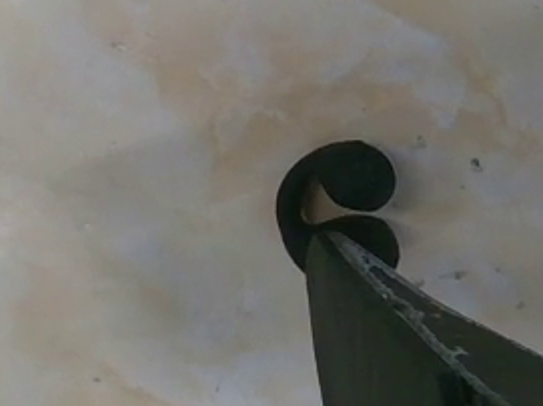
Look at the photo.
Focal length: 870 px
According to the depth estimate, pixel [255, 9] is 6.1 inches from the camera.
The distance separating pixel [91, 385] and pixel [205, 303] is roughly 1.5 inches.
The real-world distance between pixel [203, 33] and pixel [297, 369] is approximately 2.9 inches.
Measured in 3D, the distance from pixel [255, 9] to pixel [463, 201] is 2.0 inches.
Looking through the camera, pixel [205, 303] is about 7.2 inches away.
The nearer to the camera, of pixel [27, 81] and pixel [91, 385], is pixel [27, 81].
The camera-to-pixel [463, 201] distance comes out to 6.3 inches.
